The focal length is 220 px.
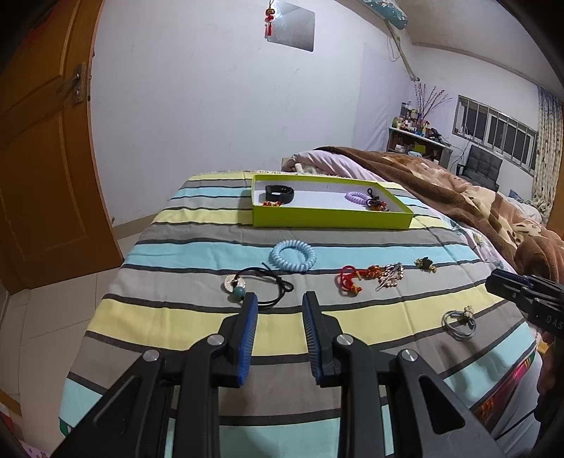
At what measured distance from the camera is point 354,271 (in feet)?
0.77

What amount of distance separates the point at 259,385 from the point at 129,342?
0.12m

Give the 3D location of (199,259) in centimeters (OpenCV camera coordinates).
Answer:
(-9.3, 2.0, 24.2)

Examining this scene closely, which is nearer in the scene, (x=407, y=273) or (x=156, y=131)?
(x=407, y=273)

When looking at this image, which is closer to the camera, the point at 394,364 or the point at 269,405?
the point at 394,364

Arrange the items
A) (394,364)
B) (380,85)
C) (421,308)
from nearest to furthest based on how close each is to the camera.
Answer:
(394,364) → (421,308) → (380,85)

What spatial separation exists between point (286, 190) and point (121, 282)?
324 millimetres

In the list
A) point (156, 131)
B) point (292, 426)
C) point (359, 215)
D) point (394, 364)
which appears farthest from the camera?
point (156, 131)

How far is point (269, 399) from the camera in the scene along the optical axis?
0.404 ft

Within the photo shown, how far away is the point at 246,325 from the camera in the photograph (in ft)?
0.29

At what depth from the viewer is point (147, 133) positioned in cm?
92.4

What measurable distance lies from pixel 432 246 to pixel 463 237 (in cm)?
28.1

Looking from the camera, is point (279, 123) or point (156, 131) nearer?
point (156, 131)

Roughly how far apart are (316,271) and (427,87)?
2967 millimetres

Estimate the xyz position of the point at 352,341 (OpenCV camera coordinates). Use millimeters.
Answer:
(29, 39, 75)

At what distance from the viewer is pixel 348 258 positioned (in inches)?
10.43

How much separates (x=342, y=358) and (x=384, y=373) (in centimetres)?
1.8

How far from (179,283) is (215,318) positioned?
62mm

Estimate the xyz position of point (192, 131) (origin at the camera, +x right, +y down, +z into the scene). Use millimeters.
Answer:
(-501, -645, 1067)

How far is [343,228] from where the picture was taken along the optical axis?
0.33 metres

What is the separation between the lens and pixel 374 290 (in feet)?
0.72

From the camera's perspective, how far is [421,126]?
6.264 feet

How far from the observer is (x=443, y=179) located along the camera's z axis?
921 millimetres
